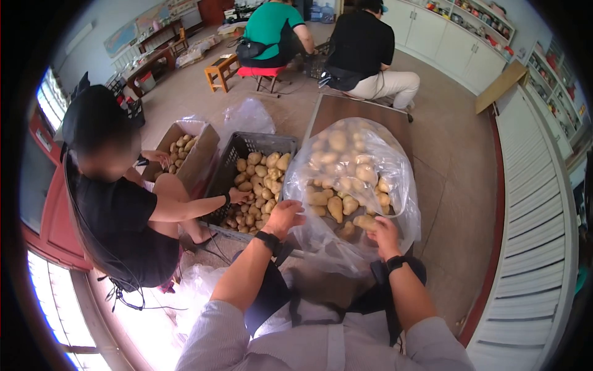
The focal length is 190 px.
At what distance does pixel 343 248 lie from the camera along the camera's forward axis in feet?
2.00

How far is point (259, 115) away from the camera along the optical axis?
1146 millimetres

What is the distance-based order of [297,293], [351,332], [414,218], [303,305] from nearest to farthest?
[351,332]
[303,305]
[297,293]
[414,218]

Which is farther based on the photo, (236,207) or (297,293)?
(236,207)

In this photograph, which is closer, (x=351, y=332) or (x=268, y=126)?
(x=351, y=332)

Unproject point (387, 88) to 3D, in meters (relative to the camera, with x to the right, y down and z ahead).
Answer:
(0.497, -0.676, 1.011)

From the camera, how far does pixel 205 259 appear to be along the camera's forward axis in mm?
892

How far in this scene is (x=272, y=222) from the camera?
48.2 centimetres

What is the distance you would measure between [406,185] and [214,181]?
0.78 metres

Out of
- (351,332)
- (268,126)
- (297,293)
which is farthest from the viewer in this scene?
(268,126)

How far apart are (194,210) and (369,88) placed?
3.789 feet

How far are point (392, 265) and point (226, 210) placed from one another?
802mm

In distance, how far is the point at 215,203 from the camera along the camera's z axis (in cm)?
70.3

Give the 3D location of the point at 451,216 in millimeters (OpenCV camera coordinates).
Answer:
(947, 145, 1017)

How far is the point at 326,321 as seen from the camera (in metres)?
0.40

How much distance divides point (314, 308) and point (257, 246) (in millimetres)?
241

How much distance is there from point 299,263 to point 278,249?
48.3 cm

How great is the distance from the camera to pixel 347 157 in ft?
2.43

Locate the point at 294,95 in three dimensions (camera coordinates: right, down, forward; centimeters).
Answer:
(-13.1, -81.2, 141.6)

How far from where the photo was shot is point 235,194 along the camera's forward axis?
2.715 feet

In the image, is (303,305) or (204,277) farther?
(204,277)

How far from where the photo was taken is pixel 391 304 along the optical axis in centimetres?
44.6

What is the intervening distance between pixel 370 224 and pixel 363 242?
111 mm
